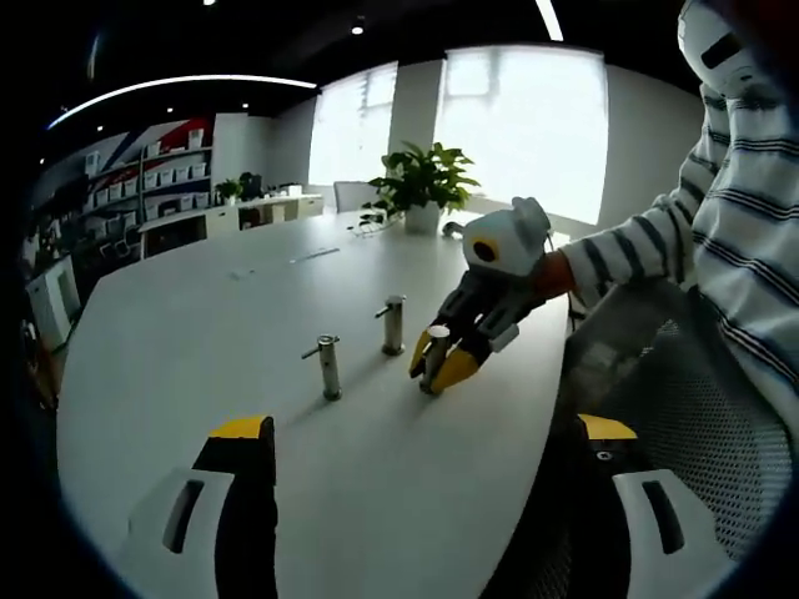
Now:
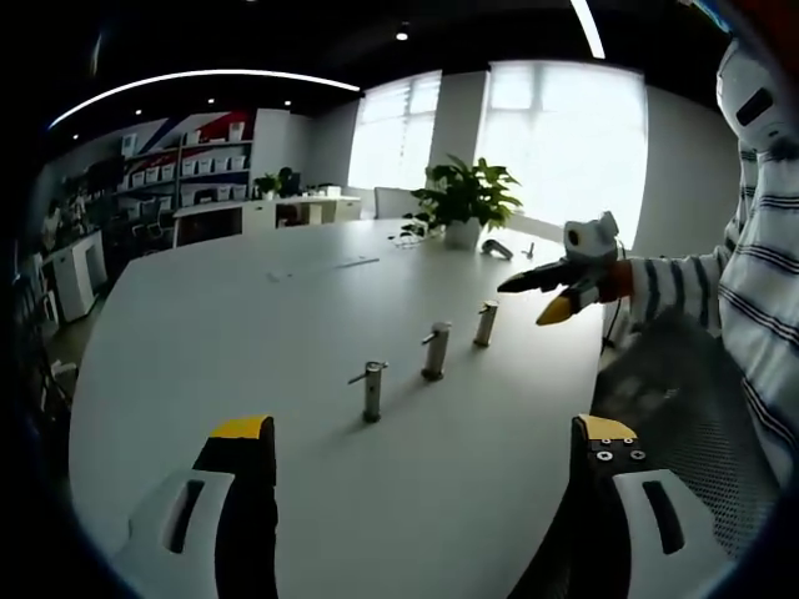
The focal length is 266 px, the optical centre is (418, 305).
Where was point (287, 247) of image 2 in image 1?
[251, 246]
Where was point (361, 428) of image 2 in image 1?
[323, 407]
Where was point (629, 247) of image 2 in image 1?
[591, 224]
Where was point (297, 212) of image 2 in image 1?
[260, 214]
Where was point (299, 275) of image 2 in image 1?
[261, 271]
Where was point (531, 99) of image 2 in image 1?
[488, 84]
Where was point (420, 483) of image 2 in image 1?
[385, 456]
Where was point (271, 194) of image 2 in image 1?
[233, 198]
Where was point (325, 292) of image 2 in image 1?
[286, 285]
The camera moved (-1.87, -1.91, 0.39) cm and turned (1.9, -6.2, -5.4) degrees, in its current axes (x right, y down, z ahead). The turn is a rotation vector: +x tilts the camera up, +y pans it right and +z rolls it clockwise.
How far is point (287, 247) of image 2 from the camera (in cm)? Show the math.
Match in image 1: (251, 246)
Lens distortion: too large to triangulate
Estimated depth ≈ 71.7 cm
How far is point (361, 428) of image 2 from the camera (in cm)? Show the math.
Match in image 1: (323, 407)
Lens distortion: too large to triangulate
Estimated depth ≈ 21.9 cm
